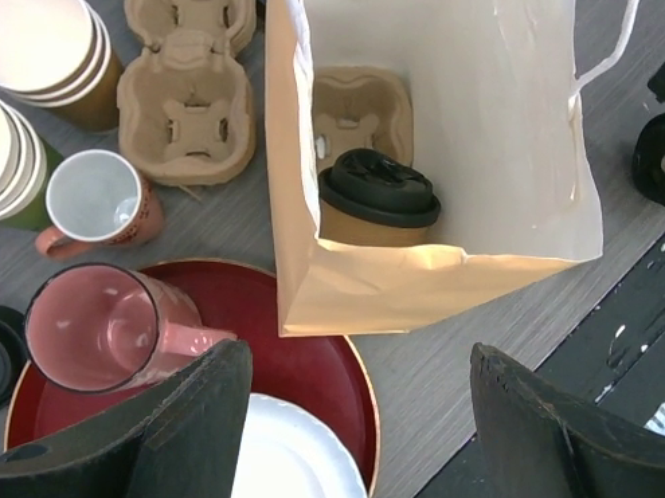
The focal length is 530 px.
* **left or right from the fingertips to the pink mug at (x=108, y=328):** left
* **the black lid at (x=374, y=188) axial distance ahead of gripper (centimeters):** 18.7
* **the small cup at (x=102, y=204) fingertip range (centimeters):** 36.8
